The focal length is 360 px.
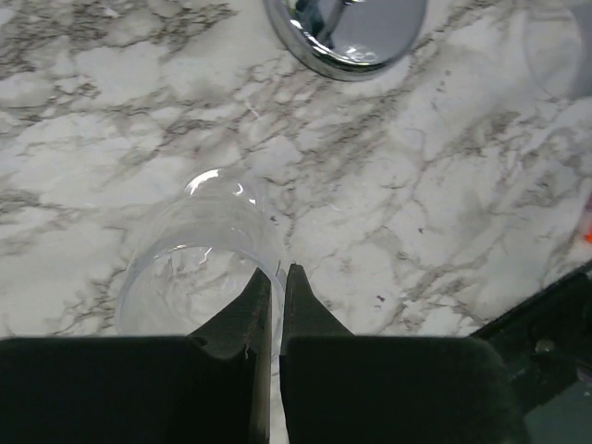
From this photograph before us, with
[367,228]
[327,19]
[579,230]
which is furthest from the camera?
[579,230]

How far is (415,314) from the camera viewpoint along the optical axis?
376 millimetres

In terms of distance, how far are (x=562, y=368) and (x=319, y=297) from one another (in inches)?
13.79

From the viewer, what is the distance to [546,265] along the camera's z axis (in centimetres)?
42.6

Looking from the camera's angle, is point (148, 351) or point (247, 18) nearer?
point (148, 351)

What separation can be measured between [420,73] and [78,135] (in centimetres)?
30.0

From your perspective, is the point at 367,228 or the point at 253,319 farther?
the point at 367,228

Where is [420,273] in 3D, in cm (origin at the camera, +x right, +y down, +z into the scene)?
(12.4, 4.8, 37.1)

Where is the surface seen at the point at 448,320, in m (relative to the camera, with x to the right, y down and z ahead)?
(0.161, 0.102, 0.390)

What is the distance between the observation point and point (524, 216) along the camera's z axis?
15.99 inches

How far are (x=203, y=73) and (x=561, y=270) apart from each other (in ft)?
1.494

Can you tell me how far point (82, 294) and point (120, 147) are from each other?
117mm

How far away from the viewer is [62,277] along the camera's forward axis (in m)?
0.271

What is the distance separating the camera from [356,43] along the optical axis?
11.80 inches

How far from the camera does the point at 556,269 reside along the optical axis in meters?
0.432

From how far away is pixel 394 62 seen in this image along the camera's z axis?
0.322 metres

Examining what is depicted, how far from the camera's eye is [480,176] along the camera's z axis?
14.98 inches
